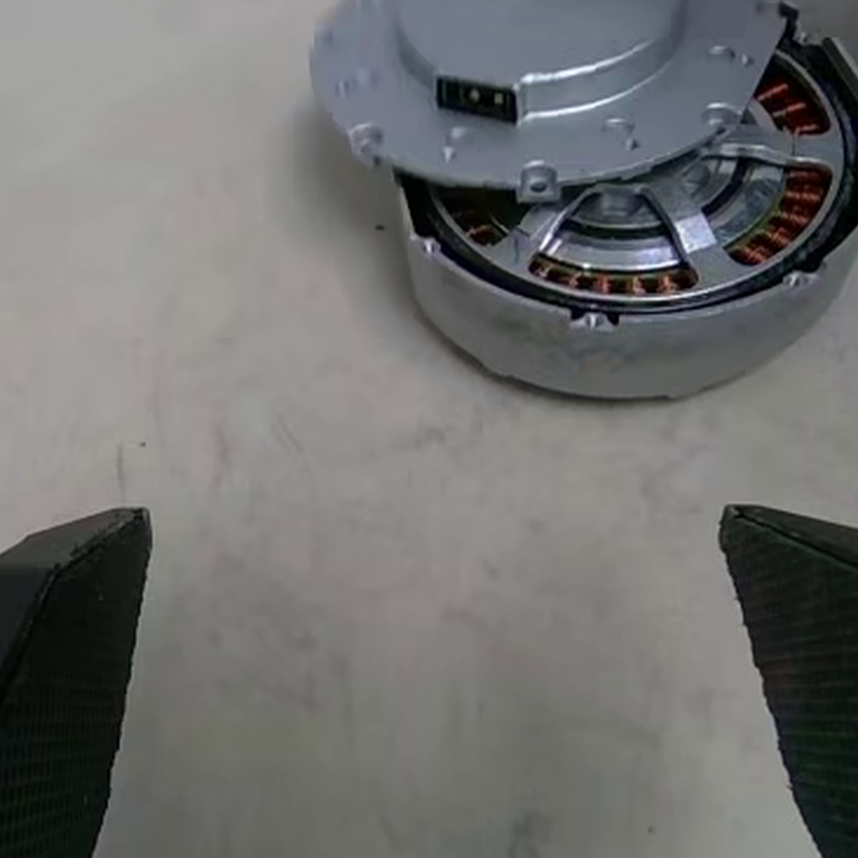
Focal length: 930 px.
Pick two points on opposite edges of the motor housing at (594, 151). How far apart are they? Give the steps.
True size: about 8.5 cm
Endpoints: (408, 243), (820, 40)
Apparent size = sqrt((820 - 408)^2 + (243 - 40)^2) = 459 px
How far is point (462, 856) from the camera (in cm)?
13.6
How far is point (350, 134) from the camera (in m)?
0.164
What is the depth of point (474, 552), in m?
0.159
